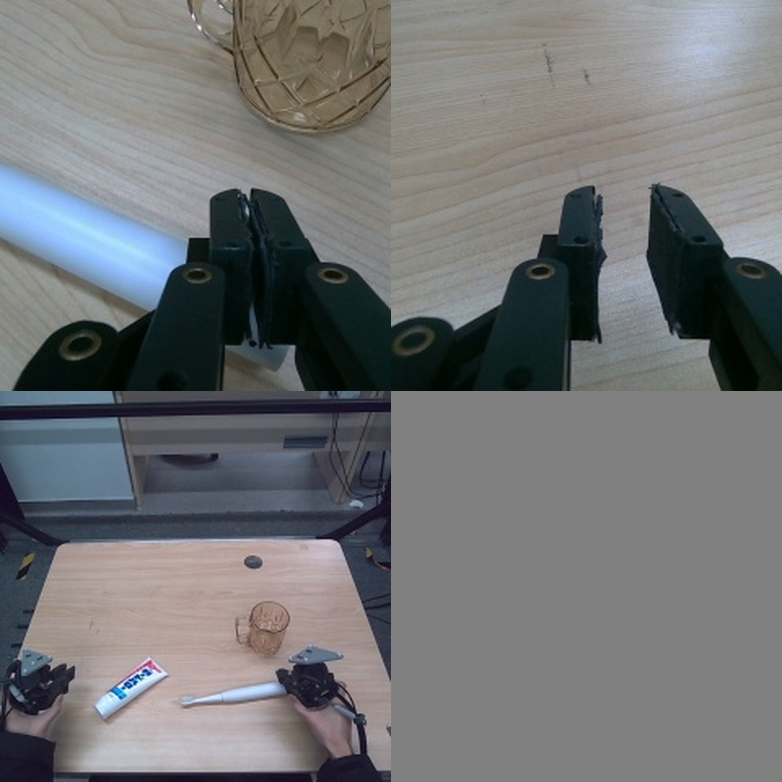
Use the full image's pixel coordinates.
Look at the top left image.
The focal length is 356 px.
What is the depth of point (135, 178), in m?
0.15
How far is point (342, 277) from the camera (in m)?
0.07
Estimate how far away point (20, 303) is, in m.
0.13
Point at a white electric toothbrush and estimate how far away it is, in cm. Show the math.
Location: (33, 216)
Opposite edges: (8, 239), (34, 177)
Apparent size = sqrt((34 - 8)^2 + (239 - 177)^2) = 67 px
True size: about 2.5 cm
Depth = focal length * true size / apparent size = 356 * 2.5 / 67 = 13.3 cm
